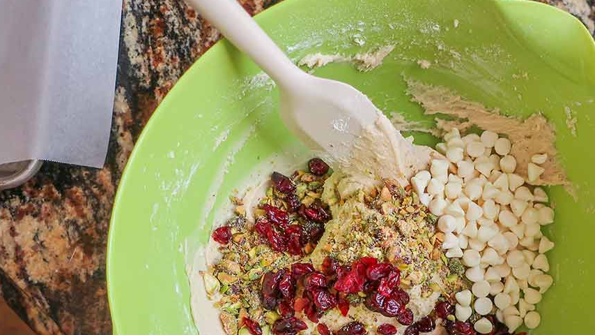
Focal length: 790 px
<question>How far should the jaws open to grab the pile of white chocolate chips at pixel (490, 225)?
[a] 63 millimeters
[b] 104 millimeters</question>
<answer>[a] 63 millimeters</answer>
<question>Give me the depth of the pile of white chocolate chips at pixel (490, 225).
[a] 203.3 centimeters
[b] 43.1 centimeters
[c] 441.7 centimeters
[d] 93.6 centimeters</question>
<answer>[b] 43.1 centimeters</answer>
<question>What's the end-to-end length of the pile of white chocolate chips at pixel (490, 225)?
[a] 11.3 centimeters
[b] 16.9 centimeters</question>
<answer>[a] 11.3 centimeters</answer>
